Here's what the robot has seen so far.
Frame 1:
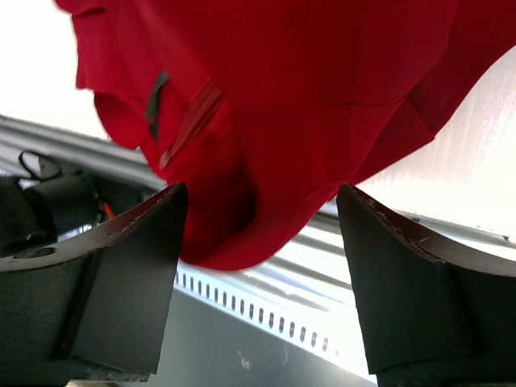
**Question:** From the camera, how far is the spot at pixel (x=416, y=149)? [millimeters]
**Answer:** Approx. 202 mm.

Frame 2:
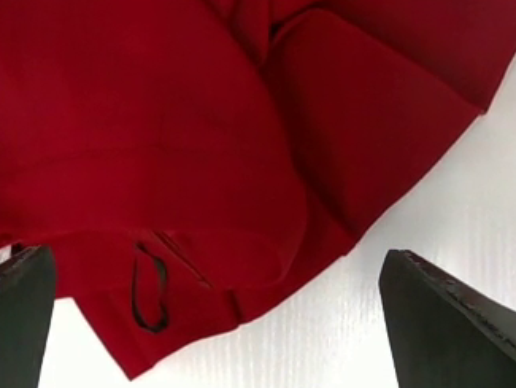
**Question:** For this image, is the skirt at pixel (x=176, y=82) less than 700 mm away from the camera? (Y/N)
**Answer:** Y.

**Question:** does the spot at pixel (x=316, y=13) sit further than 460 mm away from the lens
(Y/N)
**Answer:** N.

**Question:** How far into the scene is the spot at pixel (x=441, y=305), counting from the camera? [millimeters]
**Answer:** Approx. 116 mm.

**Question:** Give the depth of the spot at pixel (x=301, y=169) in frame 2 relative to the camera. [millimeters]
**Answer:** Approx. 344 mm.

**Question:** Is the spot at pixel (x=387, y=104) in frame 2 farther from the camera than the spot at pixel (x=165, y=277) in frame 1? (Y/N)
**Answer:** Y.

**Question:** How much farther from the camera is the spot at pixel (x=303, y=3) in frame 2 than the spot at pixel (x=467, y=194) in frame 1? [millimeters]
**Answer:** 132 mm.

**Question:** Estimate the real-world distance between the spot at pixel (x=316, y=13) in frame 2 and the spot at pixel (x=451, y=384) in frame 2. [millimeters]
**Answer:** Approx. 264 mm.

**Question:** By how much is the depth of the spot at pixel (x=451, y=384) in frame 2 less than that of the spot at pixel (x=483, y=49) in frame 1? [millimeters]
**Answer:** 59 mm.

